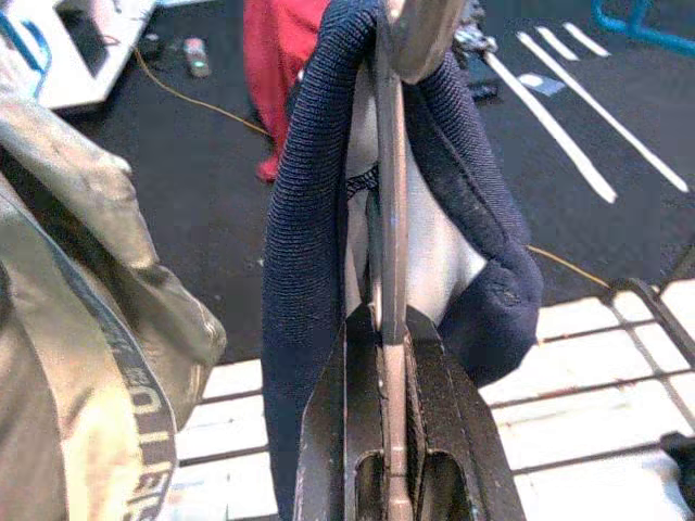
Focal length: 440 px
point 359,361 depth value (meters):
0.080
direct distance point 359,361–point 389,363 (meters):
0.006
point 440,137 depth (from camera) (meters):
0.105
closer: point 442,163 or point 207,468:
point 442,163
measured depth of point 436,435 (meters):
0.068
